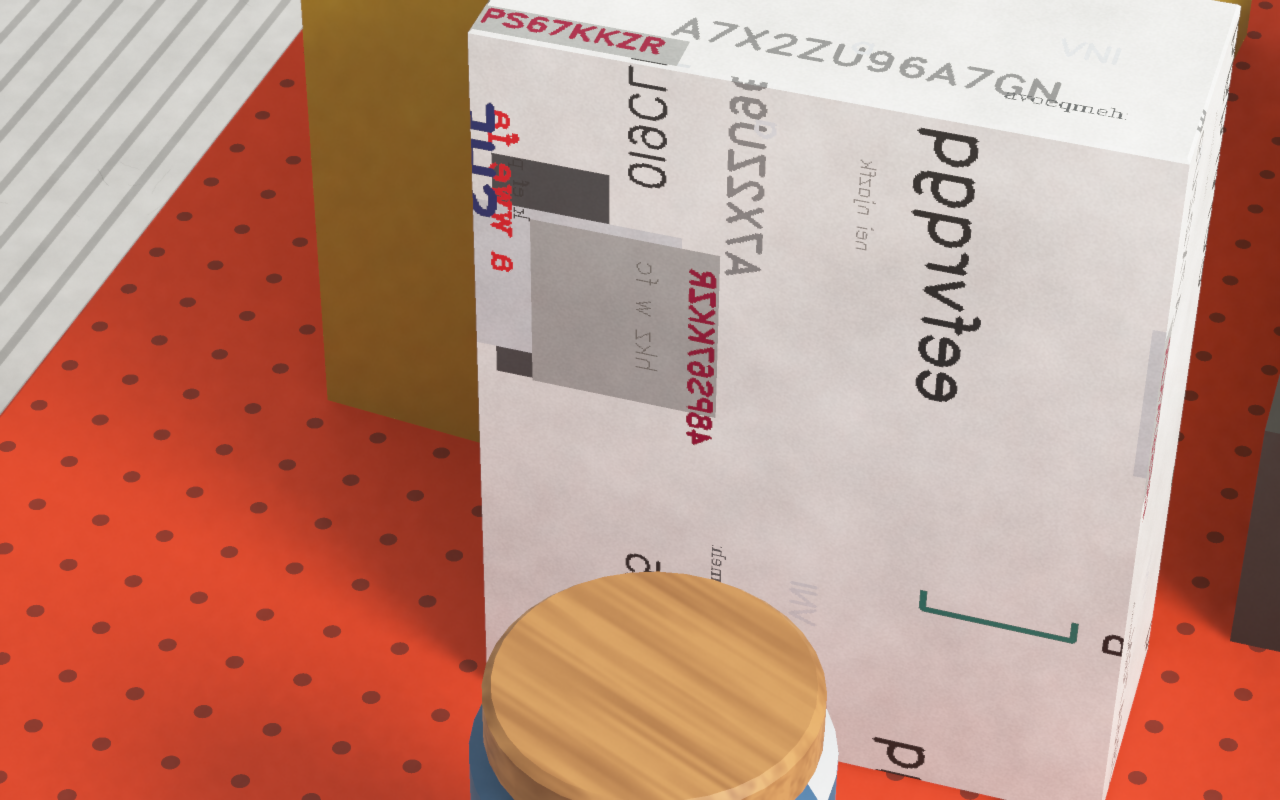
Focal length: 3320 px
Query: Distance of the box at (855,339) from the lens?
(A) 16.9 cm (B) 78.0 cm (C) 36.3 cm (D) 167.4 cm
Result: B
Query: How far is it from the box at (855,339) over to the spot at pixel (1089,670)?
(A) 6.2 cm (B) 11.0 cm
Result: B
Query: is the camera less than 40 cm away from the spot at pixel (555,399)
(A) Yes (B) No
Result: B
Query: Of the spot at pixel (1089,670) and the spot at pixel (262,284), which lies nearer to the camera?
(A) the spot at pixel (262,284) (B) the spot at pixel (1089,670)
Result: B
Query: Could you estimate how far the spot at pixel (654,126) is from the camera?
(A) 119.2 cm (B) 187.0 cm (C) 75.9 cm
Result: C
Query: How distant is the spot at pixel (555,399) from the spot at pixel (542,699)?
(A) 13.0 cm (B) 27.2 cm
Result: A
